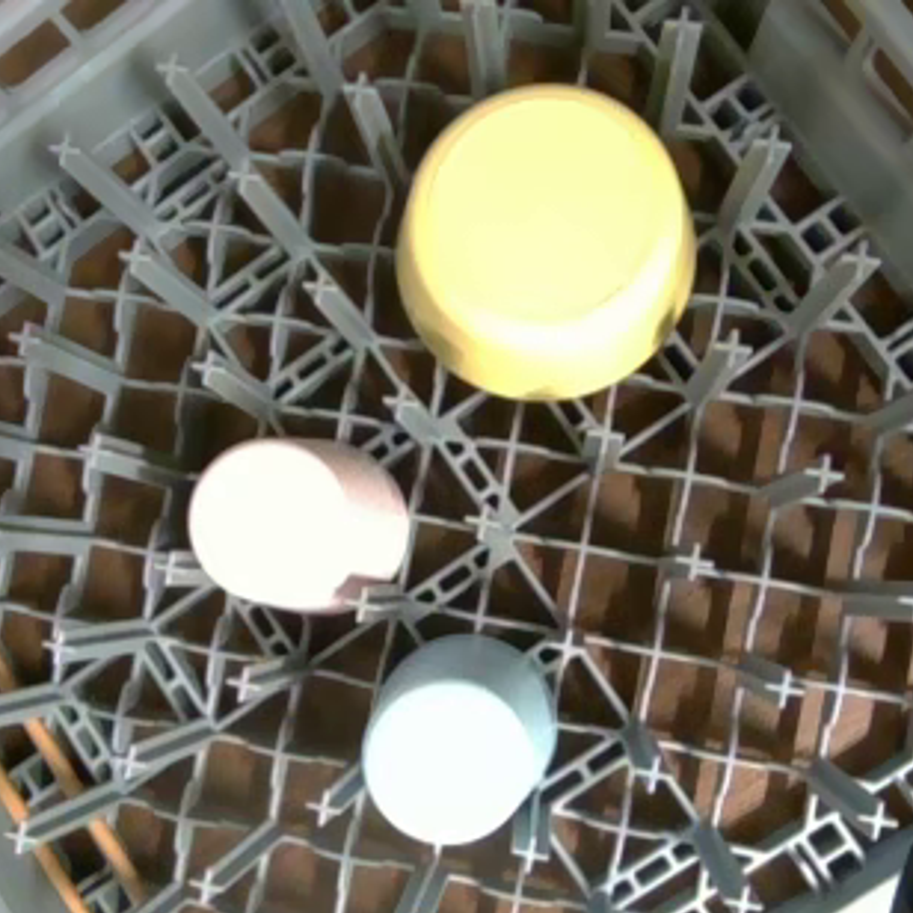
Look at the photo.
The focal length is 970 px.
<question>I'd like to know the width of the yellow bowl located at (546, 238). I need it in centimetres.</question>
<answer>10.9</answer>
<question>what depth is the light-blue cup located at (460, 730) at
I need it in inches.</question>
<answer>12.9</answer>
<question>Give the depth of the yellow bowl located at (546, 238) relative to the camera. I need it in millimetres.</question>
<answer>345</answer>
